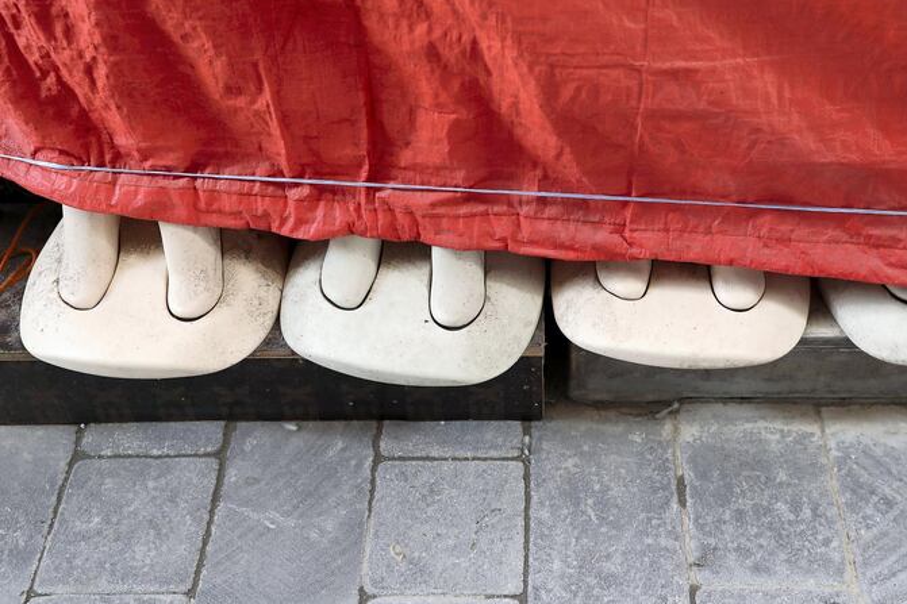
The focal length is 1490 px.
### Guess how far the cracked paving stone at [760, 496] is from the lens. (in m)
1.79 m

### Is point [738, 253] in excess of 0.74 m from the lens?
Yep

### What is the distance between the camera and point [170, 489]? (in m)
1.81 m

